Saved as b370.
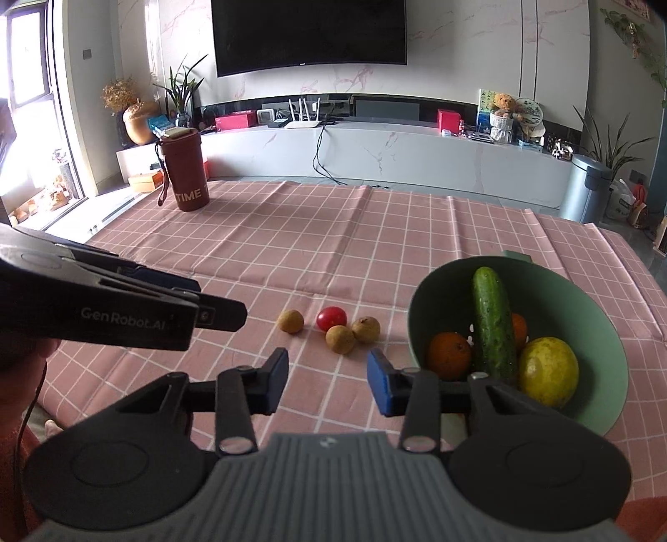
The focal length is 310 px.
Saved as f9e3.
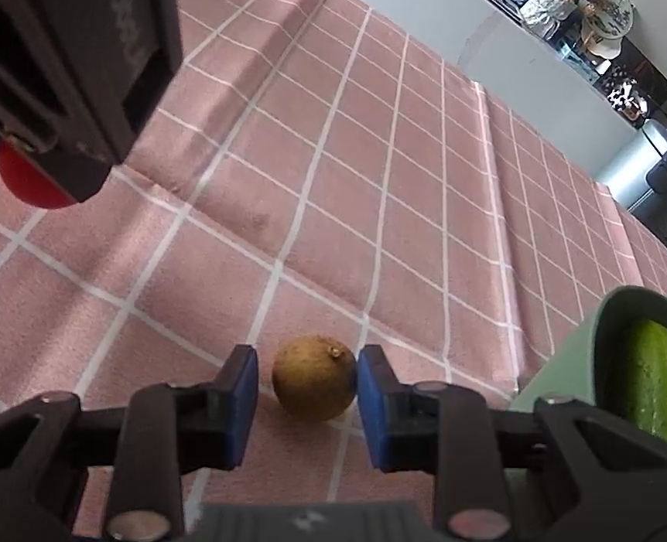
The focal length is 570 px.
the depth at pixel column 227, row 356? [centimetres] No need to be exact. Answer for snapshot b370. Its depth is about 29 cm.
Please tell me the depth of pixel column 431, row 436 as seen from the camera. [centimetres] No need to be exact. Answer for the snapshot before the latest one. Around 6 cm.
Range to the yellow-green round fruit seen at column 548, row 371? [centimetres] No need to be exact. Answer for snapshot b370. Around 19 cm.
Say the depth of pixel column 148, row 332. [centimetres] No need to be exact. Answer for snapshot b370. Depth: 10 cm.
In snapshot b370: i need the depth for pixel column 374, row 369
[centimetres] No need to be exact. Around 11 cm.
